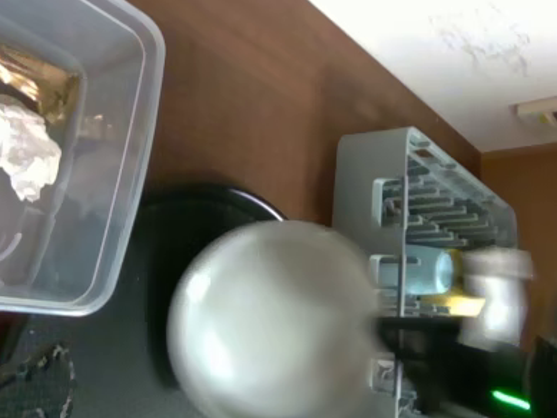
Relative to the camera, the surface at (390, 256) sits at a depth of 547 millimetres.
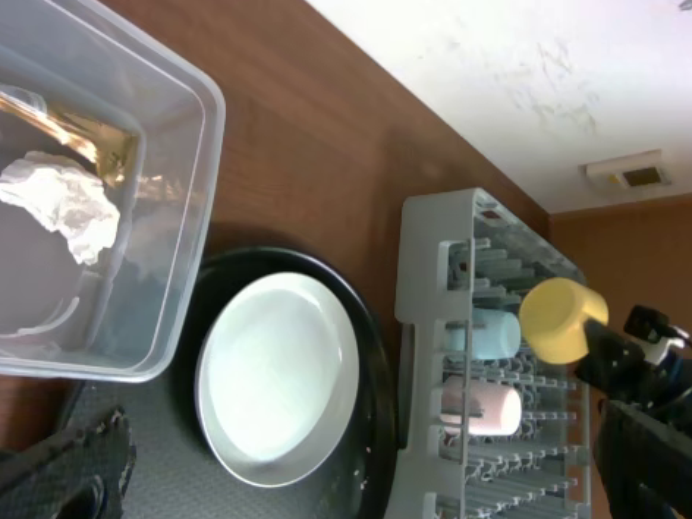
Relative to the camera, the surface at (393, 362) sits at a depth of 582 millimetres.
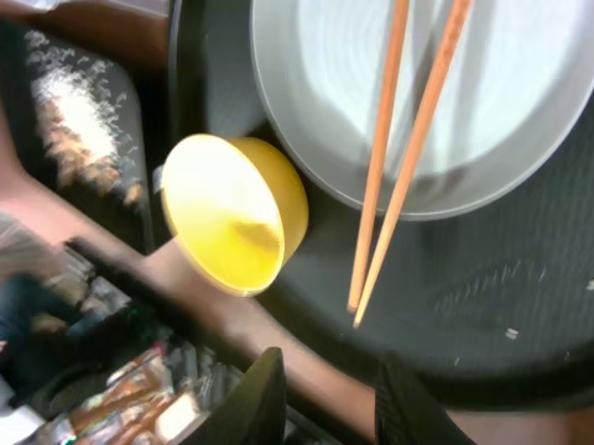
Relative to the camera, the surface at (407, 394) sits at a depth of 69 millimetres.
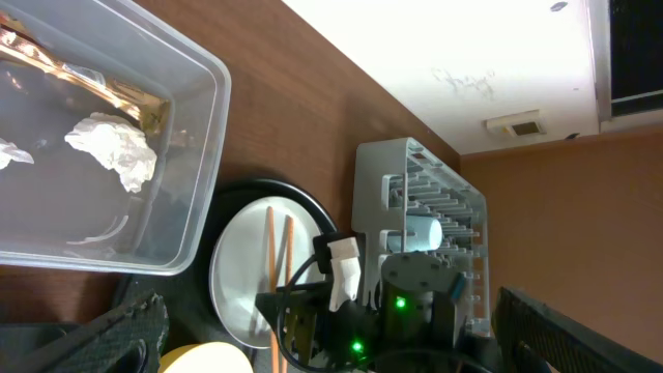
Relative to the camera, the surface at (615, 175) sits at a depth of 855 millimetres.
